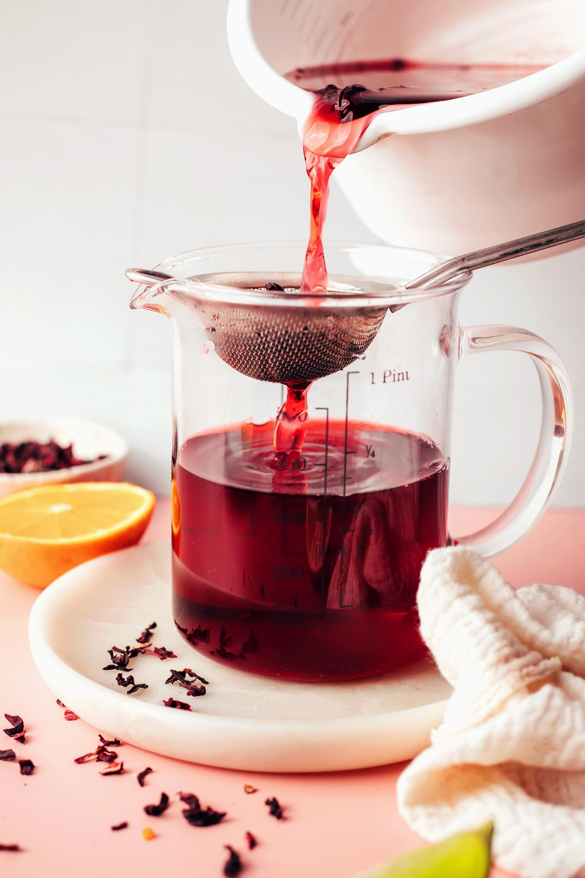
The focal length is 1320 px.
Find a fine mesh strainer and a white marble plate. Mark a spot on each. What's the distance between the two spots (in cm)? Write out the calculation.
Fine mesh strainer: at (281, 327), depth ≈ 42.9 cm
White marble plate: at (229, 698), depth ≈ 44.4 cm
Difference across the image ≈ 12.5 cm
Depth difference = 44.4 - 42.9 = 1.5 cm
Total distance = √(difference across the image² + depth difference²) = √(12.5² + 1.5²) = 12.6 cm
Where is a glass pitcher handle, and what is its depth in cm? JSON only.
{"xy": [547, 438], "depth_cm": 48.2}
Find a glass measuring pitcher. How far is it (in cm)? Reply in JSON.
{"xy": [325, 454], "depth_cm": 45.2}
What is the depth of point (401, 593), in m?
0.449
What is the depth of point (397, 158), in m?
0.448
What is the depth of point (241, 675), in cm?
46.0
